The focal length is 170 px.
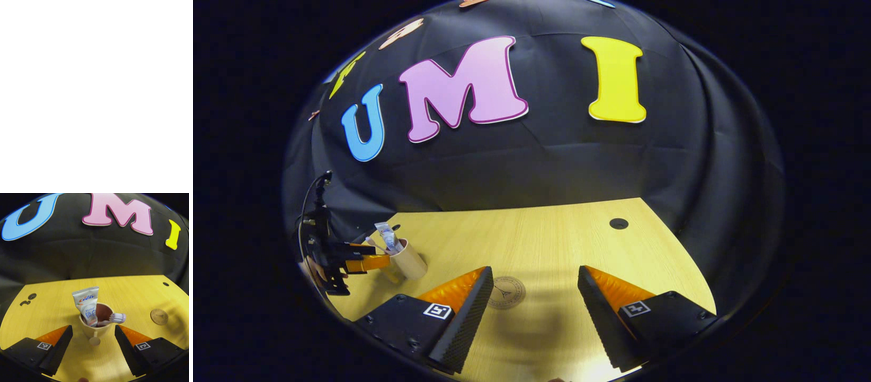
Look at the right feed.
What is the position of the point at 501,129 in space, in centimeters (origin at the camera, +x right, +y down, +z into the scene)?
(-7.8, -19.4, 40.2)

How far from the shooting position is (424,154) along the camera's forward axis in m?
0.440

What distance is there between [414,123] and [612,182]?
2.093 ft

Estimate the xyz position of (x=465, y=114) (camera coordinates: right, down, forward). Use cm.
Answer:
(-17.0, -23.8, 36.9)

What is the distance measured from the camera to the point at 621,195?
53.0 centimetres

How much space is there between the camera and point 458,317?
0.065 meters

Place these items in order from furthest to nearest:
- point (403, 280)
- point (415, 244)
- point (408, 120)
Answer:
point (415, 244) > point (408, 120) > point (403, 280)

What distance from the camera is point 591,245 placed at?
14.52 inches

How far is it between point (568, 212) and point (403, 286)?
0.539 m

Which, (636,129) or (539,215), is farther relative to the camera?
(539,215)

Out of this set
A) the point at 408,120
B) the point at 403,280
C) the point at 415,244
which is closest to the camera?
the point at 403,280

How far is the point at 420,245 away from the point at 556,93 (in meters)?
0.628

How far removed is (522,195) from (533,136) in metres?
0.226

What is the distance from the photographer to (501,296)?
0.268 meters

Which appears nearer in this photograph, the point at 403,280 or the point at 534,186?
the point at 403,280

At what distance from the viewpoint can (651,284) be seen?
0.730 ft

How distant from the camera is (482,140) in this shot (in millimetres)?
421

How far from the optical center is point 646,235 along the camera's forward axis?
0.357 m

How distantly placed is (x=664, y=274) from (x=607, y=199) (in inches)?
13.99

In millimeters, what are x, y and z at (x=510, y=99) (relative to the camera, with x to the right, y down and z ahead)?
(-53, -264, 349)

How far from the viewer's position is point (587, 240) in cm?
38.9

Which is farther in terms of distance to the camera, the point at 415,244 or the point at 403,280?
the point at 415,244

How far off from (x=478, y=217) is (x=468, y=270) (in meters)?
0.259
